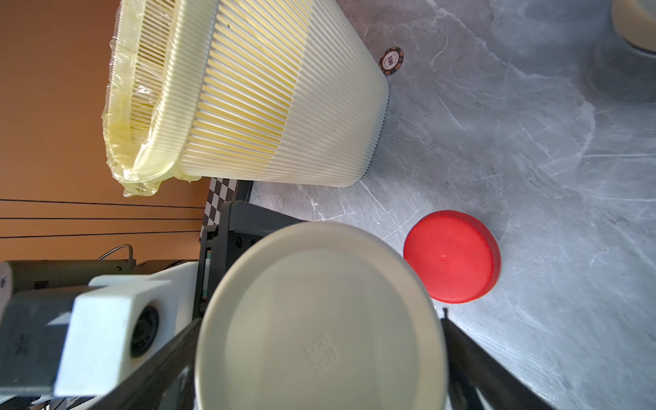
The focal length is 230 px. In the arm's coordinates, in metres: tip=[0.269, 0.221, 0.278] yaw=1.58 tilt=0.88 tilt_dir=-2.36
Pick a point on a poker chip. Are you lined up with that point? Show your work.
Poker chip: at (391, 60)
Spot straight below the gripper: (421, 280)
Gap right in the picture: about -0.073 m
Gap up in the picture: about 0.294 m
Picture right, in the arm's axes = (cos(yaw), sin(yaw)) = (cos(1.58), sin(1.58)) = (-0.009, 1.000)
Picture up, in the arm's axes = (-sin(yaw), cos(yaw)) = (-1.000, -0.009)
Move = gap right * picture right + gap up * picture up = -0.073 * (-0.009, 1.000) + 0.294 * (-1.000, -0.009) = (-0.293, -0.076) m
New position = tip + move = (0.269, 0.221) + (-0.293, -0.076) = (-0.024, 0.145) m
Length of the move = sqrt((-0.293)^2 + (-0.076)^2) = 0.303 m
Lined up (within 0.02 m)? 0.303 >= 0.02, so no
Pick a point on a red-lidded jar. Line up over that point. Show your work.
Red-lidded jar: at (453, 255)
Spot straight below the gripper: (421, 280)
Gap right in the picture: about 0.024 m
Gap up in the picture: about 0.021 m
Picture right, in the arm's axes = (cos(yaw), sin(yaw)) = (cos(1.58), sin(1.58)) = (-0.009, 1.000)
Picture up, in the arm's axes = (-sin(yaw), cos(yaw)) = (-1.000, -0.009)
Move = gap right * picture right + gap up * picture up = 0.024 * (-0.009, 1.000) + 0.021 * (-1.000, -0.009) = (-0.021, 0.024) m
New position = tip + move = (0.269, 0.221) + (-0.021, 0.024) = (0.248, 0.245) m
Length of the move = sqrt((-0.021)^2 + 0.024^2) = 0.032 m
Already lined up (within 0.02 m)? 0.032 >= 0.02, so no
